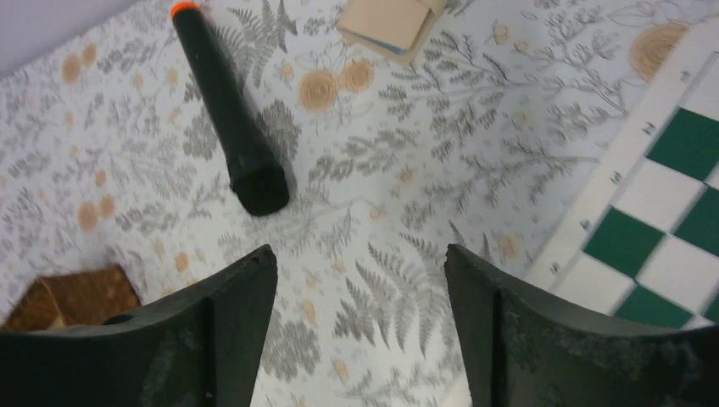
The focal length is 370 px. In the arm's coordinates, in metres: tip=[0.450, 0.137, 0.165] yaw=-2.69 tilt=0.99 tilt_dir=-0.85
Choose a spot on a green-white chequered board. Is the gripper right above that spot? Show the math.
Green-white chequered board: at (627, 262)
Where the gripper would land: (438, 240)
Gap right in the picture ~ 0.127 m
Gap up in the picture ~ -0.015 m
Picture right, in the arm's axes = (cos(yaw), sin(yaw)) = (cos(-2.69), sin(-2.69)) = (-0.900, -0.436)
Picture up, in the arm's axes = (-sin(yaw), cos(yaw)) = (0.436, -0.900)
Move = gap right * picture right + gap up * picture up = 0.127 * (-0.900, -0.436) + (-0.015) * (0.436, -0.900) = (-0.121, -0.042) m
Target = tip + move = (0.450, 0.137) + (-0.121, -0.042) = (0.329, 0.095) m
Distance to move = sqrt((-0.121)**2 + (-0.042)**2) = 0.128 m
Lined up (within 0.02 m)? 0.128 >= 0.02, so no
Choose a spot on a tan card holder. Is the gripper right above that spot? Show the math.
Tan card holder: at (385, 25)
Where the gripper would land: (438, 240)
Gap right in the picture ~ -0.035 m
Gap up in the picture ~ 0.175 m
Picture right, in the arm's axes = (cos(yaw), sin(yaw)) = (cos(-2.69), sin(-2.69)) = (-0.900, -0.436)
Picture up, in the arm's axes = (-sin(yaw), cos(yaw)) = (0.436, -0.900)
Move = gap right * picture right + gap up * picture up = -0.035 * (-0.900, -0.436) + 0.175 * (0.436, -0.900) = (0.108, -0.142) m
Target = tip + move = (0.450, 0.137) + (0.108, -0.142) = (0.558, -0.005) m
Distance to move = sqrt(0.108**2 + (-0.142)**2) = 0.178 m
Lined up (within 0.02 m)? 0.178 >= 0.02, so no
